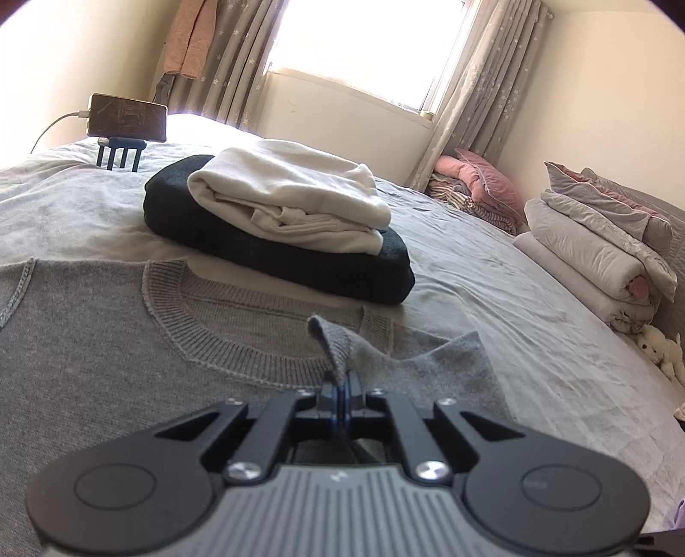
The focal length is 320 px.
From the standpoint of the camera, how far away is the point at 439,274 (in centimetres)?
45.8

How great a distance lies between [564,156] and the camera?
162.4 cm

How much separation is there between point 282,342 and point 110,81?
1.97m

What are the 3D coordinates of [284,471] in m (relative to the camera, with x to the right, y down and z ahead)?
(-0.011, 0.036, 0.061)

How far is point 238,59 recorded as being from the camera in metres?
1.56

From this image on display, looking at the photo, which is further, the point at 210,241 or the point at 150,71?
the point at 150,71

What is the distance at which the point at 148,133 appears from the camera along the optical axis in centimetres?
42.2

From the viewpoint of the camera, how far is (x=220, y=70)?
1575mm

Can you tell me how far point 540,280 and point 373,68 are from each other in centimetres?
208.2

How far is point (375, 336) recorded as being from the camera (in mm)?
250

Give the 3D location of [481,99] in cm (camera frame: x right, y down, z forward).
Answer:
(111.7, -156.0, 192.8)

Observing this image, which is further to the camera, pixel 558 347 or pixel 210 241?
pixel 558 347

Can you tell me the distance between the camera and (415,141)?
2.18 m

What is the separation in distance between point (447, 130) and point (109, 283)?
2415mm

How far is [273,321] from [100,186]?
30.7cm

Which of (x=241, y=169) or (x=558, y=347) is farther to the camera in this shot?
(x=558, y=347)

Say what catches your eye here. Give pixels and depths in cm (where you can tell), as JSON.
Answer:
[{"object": "stand", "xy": [123, 143], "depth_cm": 37.4}, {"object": "folded white garment", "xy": [291, 193], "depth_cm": 25.4}, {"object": "grey knit sweater", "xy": [107, 343], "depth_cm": 14.0}, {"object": "plush toy", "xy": [659, 349]}]

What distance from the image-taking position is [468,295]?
0.42 metres
